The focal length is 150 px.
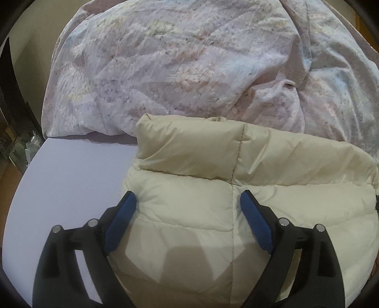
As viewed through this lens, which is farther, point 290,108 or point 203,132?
point 290,108

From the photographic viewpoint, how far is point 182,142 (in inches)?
4.71

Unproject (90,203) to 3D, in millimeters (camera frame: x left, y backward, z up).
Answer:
(140, -165, -70)

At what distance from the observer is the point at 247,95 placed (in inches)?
6.16

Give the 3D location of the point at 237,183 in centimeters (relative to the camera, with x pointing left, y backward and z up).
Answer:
(-4.6, -13.1, -2.7)

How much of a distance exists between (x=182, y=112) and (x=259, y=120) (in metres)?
0.102

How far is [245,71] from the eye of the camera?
143mm

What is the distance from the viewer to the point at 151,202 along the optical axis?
115mm

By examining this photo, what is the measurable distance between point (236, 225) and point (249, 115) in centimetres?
13.2

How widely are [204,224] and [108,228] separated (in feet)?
0.225

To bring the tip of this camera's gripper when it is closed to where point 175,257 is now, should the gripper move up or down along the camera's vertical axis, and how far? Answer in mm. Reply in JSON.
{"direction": "down", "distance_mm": 36}

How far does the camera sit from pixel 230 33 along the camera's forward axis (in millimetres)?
135

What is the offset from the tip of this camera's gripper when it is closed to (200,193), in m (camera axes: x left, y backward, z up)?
(-0.010, 0.010, 0.002)

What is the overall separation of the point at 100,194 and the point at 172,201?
129 millimetres

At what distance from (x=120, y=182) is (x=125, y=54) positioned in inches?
7.12

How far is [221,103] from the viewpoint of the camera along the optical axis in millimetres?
159

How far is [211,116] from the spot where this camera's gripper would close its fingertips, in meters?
0.095

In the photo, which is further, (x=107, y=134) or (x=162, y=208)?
(x=107, y=134)

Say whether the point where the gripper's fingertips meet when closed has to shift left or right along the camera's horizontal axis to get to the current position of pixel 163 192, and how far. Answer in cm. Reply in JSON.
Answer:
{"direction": "left", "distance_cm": 2.1}

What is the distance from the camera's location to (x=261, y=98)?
156 millimetres

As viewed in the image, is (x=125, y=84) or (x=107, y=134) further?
(x=107, y=134)

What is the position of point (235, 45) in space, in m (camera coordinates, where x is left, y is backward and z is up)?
(-0.059, -0.140, 0.140)

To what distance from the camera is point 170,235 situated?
96 mm

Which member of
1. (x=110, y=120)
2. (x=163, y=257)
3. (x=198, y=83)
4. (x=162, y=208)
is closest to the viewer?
(x=163, y=257)

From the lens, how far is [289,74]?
167mm

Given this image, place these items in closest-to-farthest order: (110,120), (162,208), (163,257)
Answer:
1. (163,257)
2. (162,208)
3. (110,120)

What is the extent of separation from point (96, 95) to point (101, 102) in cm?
1.6
